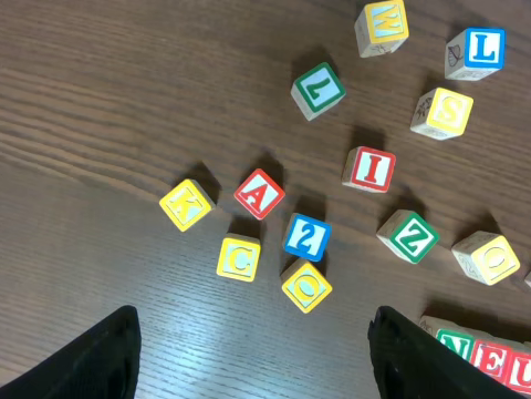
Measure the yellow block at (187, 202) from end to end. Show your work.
True size ≈ 3.3 cm
Edges: (169, 218), (203, 191)
Apparent size = √((203 − 169)² + (218 − 191)²) = 43 px
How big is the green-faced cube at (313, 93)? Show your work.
True size ≈ 3.6 cm
Edges: (297, 104), (337, 78)
Apparent size = √((337 − 297)² + (104 − 78)²) = 48 px
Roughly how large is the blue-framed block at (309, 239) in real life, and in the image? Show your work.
True size ≈ 3.2 cm
Edges: (287, 231), (326, 245)
Apparent size = √((326 − 287)² + (245 − 231)²) = 41 px
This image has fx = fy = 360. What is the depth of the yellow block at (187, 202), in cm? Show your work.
Depth = focal length × true size ÷ apparent size = 360 × 3.3 ÷ 43 = 27.6 cm
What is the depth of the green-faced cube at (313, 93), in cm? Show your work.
Depth = focal length × true size ÷ apparent size = 360 × 3.6 ÷ 48 = 27.0 cm
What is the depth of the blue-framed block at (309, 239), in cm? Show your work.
Depth = focal length × true size ÷ apparent size = 360 × 3.2 ÷ 41 = 28.1 cm
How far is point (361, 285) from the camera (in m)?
0.307
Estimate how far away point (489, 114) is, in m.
0.303
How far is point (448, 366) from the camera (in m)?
0.064
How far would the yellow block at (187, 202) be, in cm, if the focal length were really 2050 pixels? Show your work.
Depth = focal length × true size ÷ apparent size = 2050 × 3.3 ÷ 43 = 157.3 cm
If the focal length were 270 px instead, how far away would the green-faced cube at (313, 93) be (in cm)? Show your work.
Depth = focal length × true size ÷ apparent size = 270 × 3.6 ÷ 48 = 20.2 cm
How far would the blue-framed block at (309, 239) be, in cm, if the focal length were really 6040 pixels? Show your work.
Depth = focal length × true size ÷ apparent size = 6040 × 3.2 ÷ 41 = 471.4 cm
